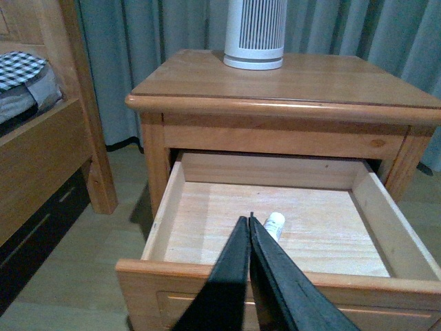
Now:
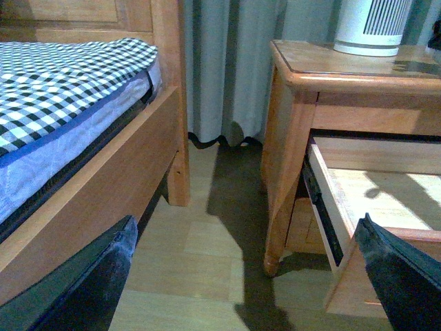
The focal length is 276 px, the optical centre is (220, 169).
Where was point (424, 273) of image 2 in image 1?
on the gripper
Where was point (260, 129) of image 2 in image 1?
hidden
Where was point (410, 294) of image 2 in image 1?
on the gripper
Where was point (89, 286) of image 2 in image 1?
on the gripper
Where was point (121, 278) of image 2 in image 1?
on the gripper
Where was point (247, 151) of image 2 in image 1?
hidden
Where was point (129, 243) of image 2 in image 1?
on the gripper
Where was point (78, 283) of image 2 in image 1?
on the gripper
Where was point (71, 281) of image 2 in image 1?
on the gripper
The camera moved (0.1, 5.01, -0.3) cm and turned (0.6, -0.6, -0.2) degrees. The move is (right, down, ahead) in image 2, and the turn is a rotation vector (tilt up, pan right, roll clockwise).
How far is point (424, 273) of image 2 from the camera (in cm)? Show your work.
Match in image 1: it moves with the camera, so can't triangulate
Depth by eye ≈ 7.2 cm
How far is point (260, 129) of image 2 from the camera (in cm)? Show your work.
Match in image 1: hidden, so can't triangulate
Depth by eye ≈ 108.0 cm
